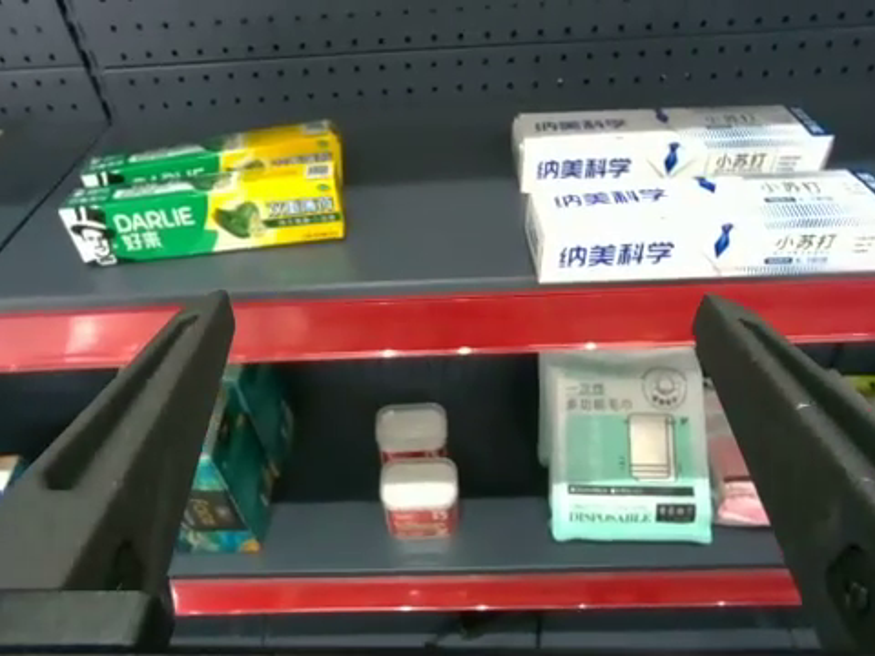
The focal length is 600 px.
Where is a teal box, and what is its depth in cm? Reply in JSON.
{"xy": [226, 511], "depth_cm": 60.7}
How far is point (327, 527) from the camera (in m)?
0.684
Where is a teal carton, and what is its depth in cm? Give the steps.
Location: (624, 394)
Endpoints: (549, 451), (706, 444)
Span in the image = √((706 − 549)² + (451 − 444)²) = 157 px
Actual span ≈ 17.5 cm
Distance from the camera = focal length × actual span ÷ span in the image = 600 × 17.5 ÷ 157 = 66.9 cm
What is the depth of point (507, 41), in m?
0.564
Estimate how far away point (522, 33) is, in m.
0.561
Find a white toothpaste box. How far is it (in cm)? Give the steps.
Location: (624, 144)
Endpoints: (515, 154), (826, 131)
Span in the image = √((826 − 515)² + (154 − 131)²) = 312 px
Actual span ≈ 21.8 cm
Distance from the camera = focal length × actual span ÷ span in the image = 600 × 21.8 ÷ 312 = 41.9 cm
